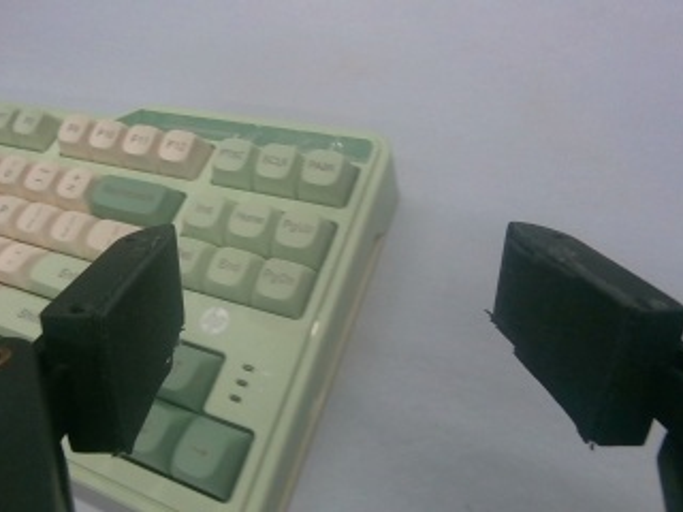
The depth of the surface at x=169, y=184 is 184 millimetres.
The surface at x=248, y=391 appears at a camera distance of 137 millimetres.
Seen from the camera, the surface at x=626, y=423 lies at a depth of 79 millimetres.
Looking through the camera, the surface at x=67, y=361 is about 67 millimetres away.
Along the camera's viewing axis, the surface at x=310, y=129 is 192 millimetres out.
In camera coordinates, the surface at x=575, y=210 has a depth of 196 millimetres.
The surface at x=564, y=231 has a depth from the camera of 191 millimetres.
